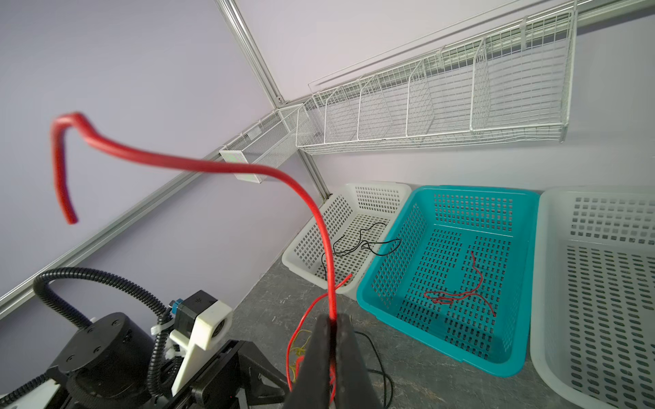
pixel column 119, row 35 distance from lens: 0.540 metres.
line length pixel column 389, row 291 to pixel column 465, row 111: 0.407 metres.
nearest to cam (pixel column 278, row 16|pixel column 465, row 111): Pixel column 465, row 111.
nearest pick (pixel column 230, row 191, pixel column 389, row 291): Pixel column 389, row 291.
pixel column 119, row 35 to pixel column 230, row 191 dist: 0.434 metres.
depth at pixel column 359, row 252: 0.675 metres.
